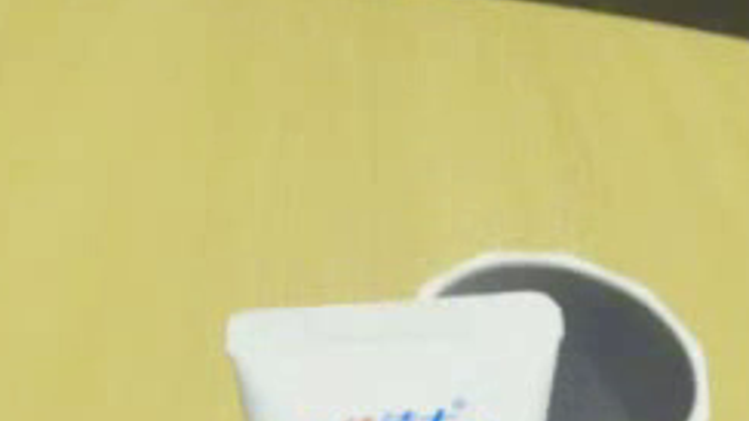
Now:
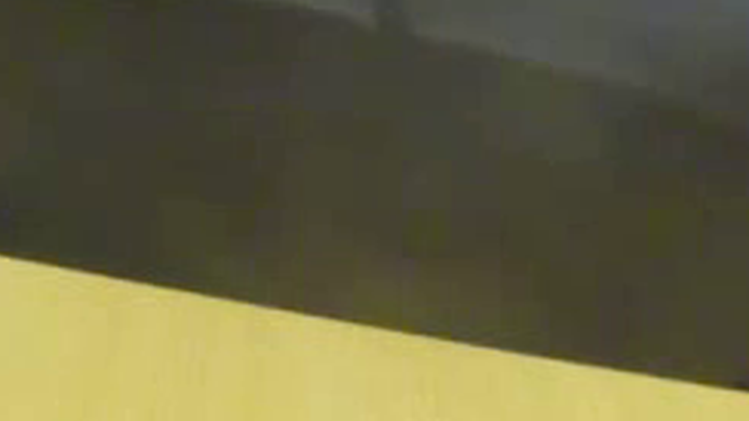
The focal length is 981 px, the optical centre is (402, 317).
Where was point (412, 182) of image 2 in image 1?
out of view
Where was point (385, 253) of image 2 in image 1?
out of view
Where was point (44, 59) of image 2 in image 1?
out of view
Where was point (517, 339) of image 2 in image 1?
[616, 20]
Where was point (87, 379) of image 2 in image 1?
[243, 61]
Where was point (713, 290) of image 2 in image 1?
out of view
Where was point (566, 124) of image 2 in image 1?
out of view
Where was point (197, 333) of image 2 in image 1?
[334, 21]
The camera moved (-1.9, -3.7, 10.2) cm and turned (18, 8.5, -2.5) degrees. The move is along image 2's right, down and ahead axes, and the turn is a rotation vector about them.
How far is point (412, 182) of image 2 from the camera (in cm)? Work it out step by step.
Match in image 1: out of view, so can't triangulate
Depth: about 62.2 cm
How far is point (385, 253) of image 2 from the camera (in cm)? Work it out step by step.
Match in image 1: out of view, so can't triangulate
Depth: about 64.1 cm
